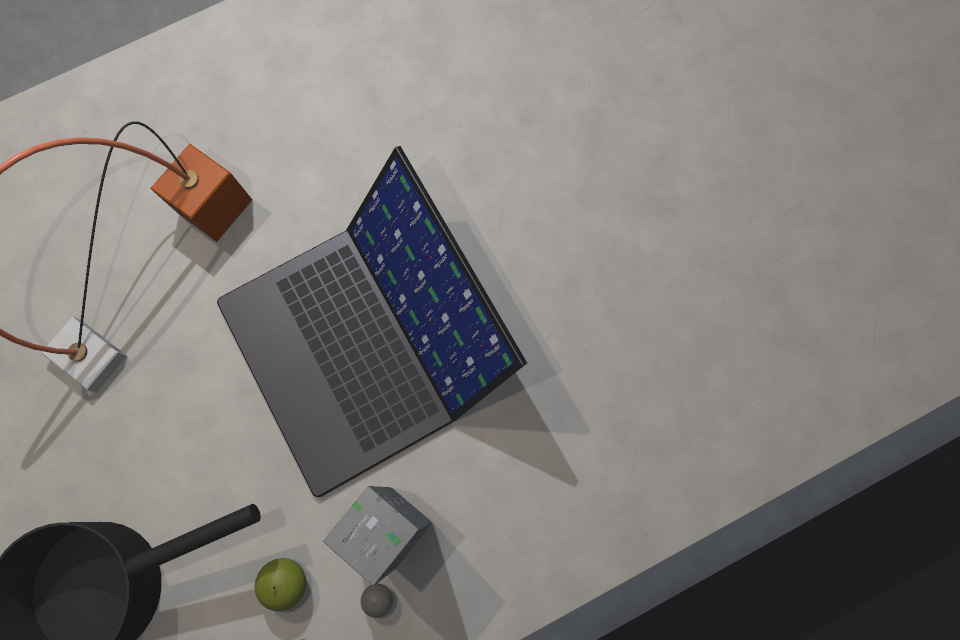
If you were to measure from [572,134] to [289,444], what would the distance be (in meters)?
0.58

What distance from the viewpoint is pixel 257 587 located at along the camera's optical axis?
3.030ft

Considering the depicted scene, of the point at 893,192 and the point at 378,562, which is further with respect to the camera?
the point at 893,192

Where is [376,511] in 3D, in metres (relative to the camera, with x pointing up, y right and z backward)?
(-0.200, -0.108, -0.799)

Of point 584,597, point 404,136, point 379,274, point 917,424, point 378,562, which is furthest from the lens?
point 917,424

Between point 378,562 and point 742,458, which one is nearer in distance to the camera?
point 378,562

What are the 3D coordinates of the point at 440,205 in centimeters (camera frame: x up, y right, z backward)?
(16.2, -5.6, -108.1)

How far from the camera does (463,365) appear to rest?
0.94m

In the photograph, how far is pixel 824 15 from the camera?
1139 mm

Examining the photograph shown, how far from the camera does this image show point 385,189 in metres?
0.96

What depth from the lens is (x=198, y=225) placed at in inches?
39.54

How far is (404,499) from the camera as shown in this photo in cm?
97.8

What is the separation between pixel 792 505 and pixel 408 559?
1.24m

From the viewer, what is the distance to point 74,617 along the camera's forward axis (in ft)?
3.16

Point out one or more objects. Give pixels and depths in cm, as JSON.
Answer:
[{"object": "ball", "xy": [376, 600], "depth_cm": 92.8}, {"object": "box", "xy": [377, 532], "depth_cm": 79.5}]

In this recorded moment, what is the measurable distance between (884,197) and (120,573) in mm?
1142

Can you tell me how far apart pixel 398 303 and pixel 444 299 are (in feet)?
0.34

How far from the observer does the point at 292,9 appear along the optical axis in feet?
3.79
